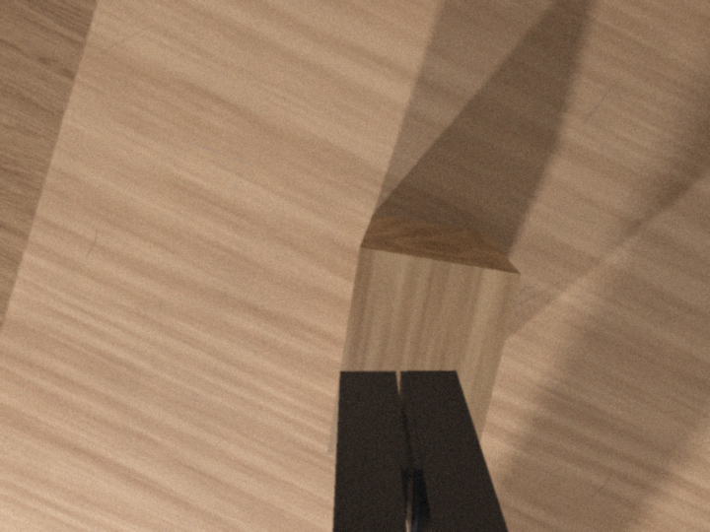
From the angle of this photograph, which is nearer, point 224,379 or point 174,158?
point 174,158

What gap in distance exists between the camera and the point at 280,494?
26.6cm

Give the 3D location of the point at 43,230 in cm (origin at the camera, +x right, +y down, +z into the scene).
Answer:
(-14.7, -1.7, 24.3)

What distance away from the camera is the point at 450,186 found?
221mm

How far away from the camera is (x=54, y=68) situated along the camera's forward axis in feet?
3.34

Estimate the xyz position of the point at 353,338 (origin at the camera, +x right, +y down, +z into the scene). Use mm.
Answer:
(0, 23, 165)

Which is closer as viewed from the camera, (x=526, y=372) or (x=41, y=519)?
(x=526, y=372)

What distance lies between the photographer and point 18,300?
0.25 metres

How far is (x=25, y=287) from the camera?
251 mm

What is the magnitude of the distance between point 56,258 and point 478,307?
202 mm

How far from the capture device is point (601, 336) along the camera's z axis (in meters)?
0.23

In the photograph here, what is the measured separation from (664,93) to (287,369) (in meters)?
0.20

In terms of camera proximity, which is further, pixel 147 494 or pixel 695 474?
pixel 147 494

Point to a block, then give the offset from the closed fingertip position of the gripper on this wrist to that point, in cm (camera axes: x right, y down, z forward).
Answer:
(430, 307), offset (1.3, -2.2, 3.2)

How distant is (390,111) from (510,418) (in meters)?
0.15

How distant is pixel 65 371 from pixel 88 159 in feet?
0.36

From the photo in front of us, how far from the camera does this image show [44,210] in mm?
240

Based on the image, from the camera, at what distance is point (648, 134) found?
8.21 inches
